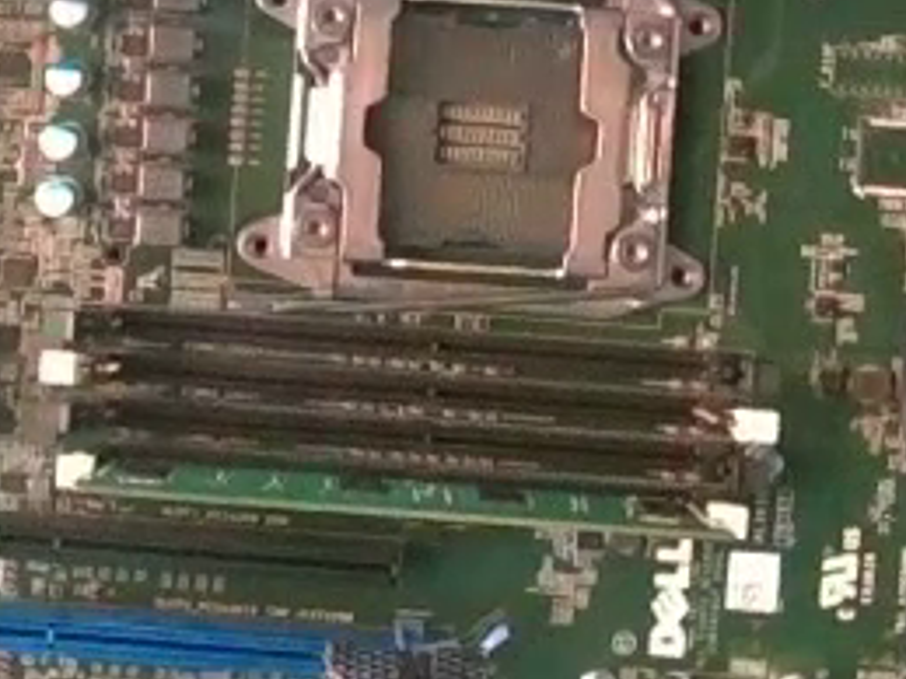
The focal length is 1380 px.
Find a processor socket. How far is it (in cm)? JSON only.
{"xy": [480, 110], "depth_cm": 30.6}
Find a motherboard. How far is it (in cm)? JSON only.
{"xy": [404, 155], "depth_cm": 30.6}
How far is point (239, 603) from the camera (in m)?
0.309
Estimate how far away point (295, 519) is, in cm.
30.9
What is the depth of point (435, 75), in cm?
30.6
